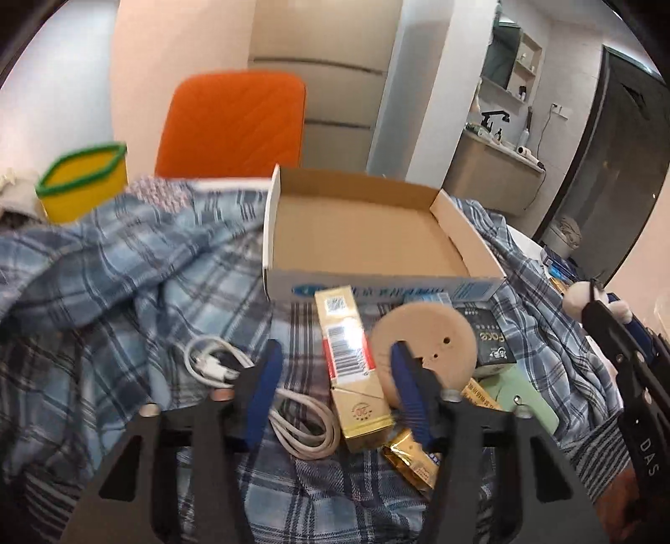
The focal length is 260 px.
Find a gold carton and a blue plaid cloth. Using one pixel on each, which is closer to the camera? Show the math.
Gold carton: at (364, 412), depth ≈ 10.0 cm
Blue plaid cloth: at (140, 295), depth ≈ 15.6 cm
Comparison: 10.0 < 15.6
Answer: gold carton
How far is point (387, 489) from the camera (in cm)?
11.7
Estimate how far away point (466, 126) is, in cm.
108.4
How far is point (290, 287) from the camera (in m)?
0.19
